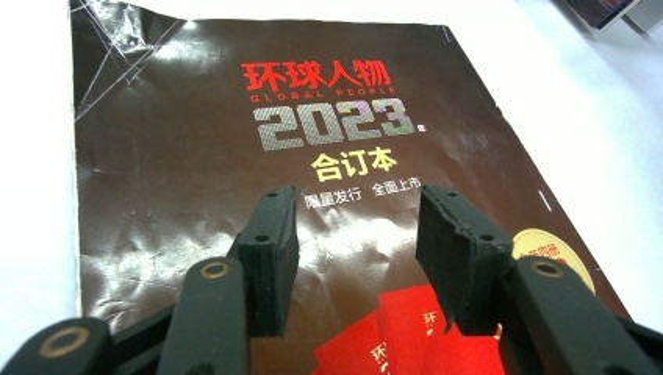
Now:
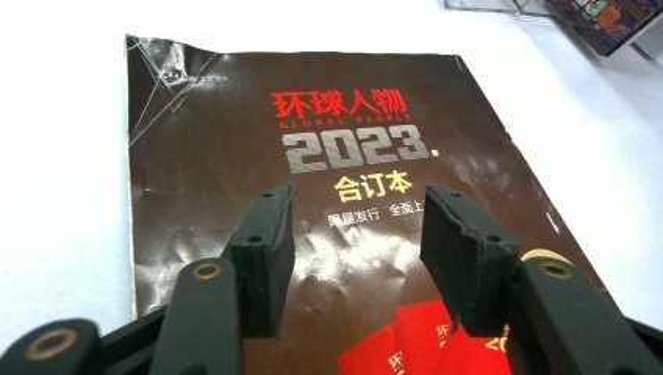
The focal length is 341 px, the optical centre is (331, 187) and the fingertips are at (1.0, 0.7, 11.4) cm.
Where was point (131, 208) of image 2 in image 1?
[77, 191]
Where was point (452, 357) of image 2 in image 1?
[440, 346]
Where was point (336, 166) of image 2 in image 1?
[314, 143]
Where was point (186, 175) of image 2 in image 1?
[144, 154]
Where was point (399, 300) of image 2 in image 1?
[383, 287]
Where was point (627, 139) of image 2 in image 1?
[620, 113]
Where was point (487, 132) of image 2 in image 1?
[476, 106]
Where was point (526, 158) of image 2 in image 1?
[517, 134]
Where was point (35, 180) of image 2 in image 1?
out of view
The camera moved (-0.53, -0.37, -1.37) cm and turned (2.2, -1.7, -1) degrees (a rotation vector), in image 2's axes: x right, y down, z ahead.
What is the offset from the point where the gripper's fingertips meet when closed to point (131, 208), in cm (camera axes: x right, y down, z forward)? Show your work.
In image 1: (77, 191)
Lens distortion: small
Corrected for the turn = (77, 191) rotated by (-2.2, 1.7, 1) degrees = (92, 200)
Shift in x = 92 - 131 = -39 px
Pixels from centre = 92 - 331 = -239 px
Depth = (focal length * move right - pixels from centre * move ahead) / shift = (341 * (-0.53) - (-239) * (-1.37)) / (-39) = (-180.73 - 327.43) / (-39) = -508.16 / (-39) = 13.0 cm
Right of the camera = (x - centre x) * depth / focal length = (131 - 331) * 13.0 / 341 = -7.6 cm
Down from the camera = (y - centre y) * depth / focal length = (208 - 187) * 13.0 / 341 = 0.8 cm
From the fingertips = (right, down, depth) - fingertips = (-7.6, 0.8, 13.0) - (1.0, 0.7, 11.4) = (-8.6, 0.1, 1.6) cm
Would closing now pinch that exact spot? no
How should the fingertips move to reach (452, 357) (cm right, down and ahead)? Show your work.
In image 1: (440, 346)
Lens distortion: small
Corrected for the turn = (440, 346) rotated by (-2.2, 1.7, 1) degrees = (450, 366)
Shift in y = 366 - 357 = 9 px, too small to triangulate
Depth by eye ~ 13.4 cm
Right of the camera = (x - centre x) * depth / focal length = (452 - 331) * 13.4 / 341 = 4.8 cm
Down from the camera = (y - centre y) * depth / focal length = (357 - 187) * 13.4 / 341 = 6.7 cm
From the fingertips = (right, down, depth) - fingertips = (4.8, 6.7, 13.4) - (1.0, 0.7, 11.4) = (3.8, 6.0, 2.0) cm
Would closing now pinch that exact spot? no
